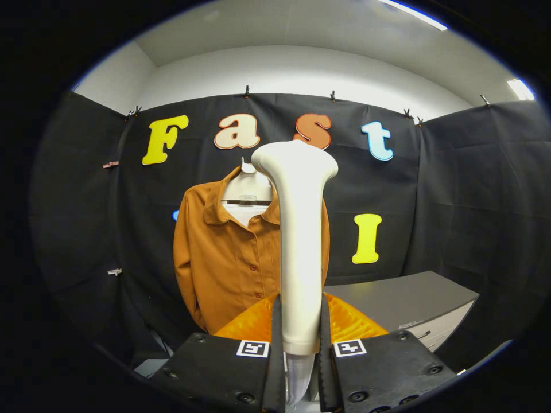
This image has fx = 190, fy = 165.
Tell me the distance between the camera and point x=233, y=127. 91.9 cm
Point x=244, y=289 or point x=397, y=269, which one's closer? Point x=244, y=289
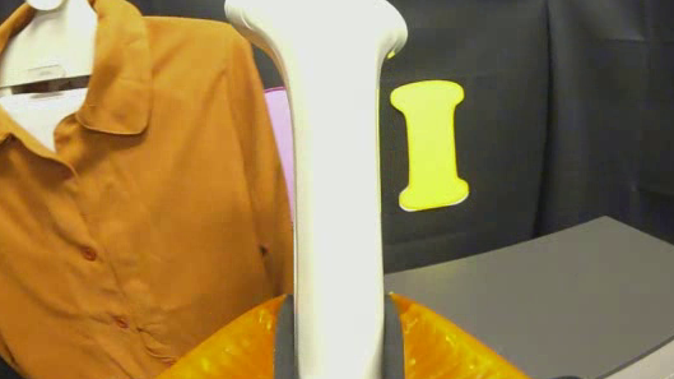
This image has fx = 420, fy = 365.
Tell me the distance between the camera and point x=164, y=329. 40.1 cm
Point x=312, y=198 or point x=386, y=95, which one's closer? Point x=312, y=198
